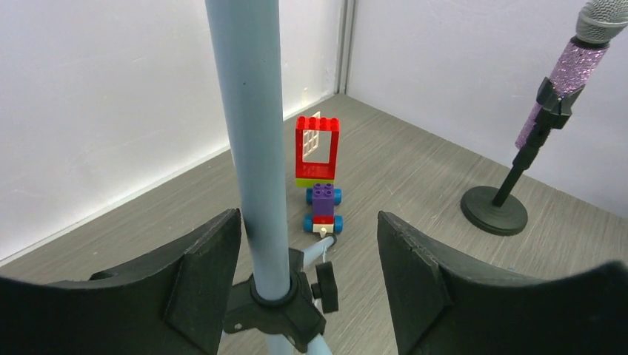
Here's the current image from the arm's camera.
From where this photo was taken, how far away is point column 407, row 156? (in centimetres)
~68.7 cm
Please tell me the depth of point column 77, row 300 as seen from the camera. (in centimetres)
~4.7 cm
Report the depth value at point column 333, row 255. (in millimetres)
~494 mm
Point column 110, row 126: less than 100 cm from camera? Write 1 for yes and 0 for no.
1
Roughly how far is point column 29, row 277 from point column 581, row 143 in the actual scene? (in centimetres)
~93.8 cm
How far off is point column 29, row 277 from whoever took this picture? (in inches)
~17.7 in
